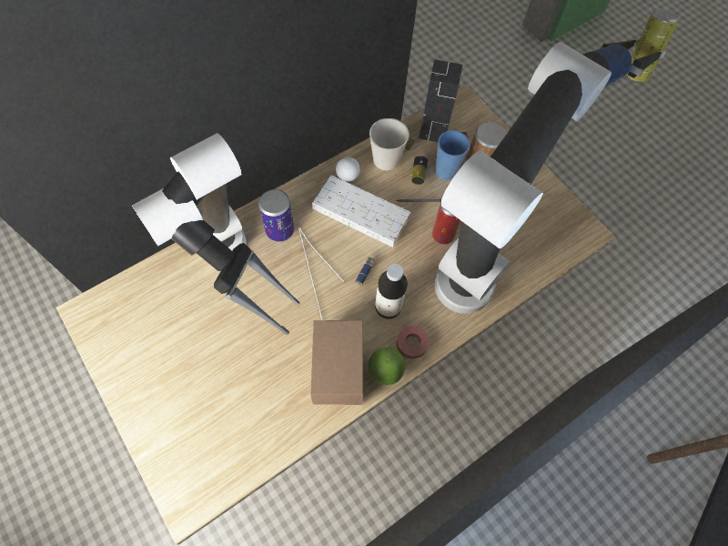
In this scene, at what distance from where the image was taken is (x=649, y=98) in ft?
7.523

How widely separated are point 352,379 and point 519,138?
0.521 metres

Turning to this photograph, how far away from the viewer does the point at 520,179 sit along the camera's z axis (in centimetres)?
78.0

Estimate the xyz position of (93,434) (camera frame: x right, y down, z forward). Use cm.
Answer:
(-80.4, 48.0, 167.4)

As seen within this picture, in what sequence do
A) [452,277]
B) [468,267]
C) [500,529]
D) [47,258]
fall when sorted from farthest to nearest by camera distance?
[500,529] > [47,258] > [452,277] > [468,267]

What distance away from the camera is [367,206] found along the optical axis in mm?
1298

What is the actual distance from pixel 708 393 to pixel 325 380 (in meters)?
1.385

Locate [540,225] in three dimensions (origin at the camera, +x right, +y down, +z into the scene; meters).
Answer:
(0.413, -0.112, 1.322)

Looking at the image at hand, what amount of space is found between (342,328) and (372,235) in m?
0.272

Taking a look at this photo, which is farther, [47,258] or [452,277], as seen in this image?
[47,258]

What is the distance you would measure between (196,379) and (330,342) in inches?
11.55

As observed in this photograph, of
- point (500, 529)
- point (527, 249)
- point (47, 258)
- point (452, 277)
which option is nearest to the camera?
point (452, 277)

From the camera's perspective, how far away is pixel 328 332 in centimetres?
109.8

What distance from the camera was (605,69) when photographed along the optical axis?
989 millimetres

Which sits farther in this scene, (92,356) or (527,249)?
(527,249)

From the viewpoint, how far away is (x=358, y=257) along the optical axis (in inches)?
50.03

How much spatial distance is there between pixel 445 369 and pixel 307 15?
1099mm

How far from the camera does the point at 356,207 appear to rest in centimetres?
129.6

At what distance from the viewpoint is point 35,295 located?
6.077ft

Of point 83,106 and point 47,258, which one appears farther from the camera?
point 47,258

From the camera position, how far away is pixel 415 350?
1.164 meters

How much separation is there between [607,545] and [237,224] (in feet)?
4.454

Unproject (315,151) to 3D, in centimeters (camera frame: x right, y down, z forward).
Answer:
(-15.4, -38.4, 177.9)
